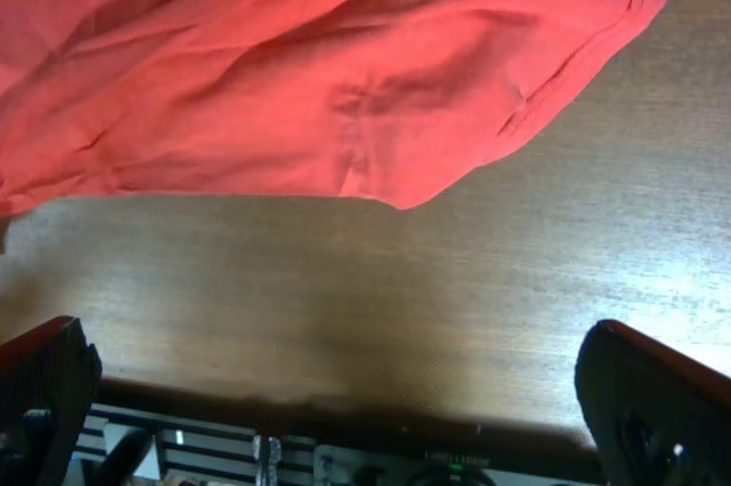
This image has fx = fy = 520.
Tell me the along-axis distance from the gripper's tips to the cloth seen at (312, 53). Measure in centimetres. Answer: Estimated 21.6 cm.
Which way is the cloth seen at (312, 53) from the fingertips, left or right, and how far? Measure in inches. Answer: 0.5 in left, more or less.
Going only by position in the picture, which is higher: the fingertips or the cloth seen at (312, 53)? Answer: In the picture, the cloth seen at (312, 53) appears higher than the fingertips.
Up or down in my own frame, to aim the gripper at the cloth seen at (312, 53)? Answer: The gripper should go up.
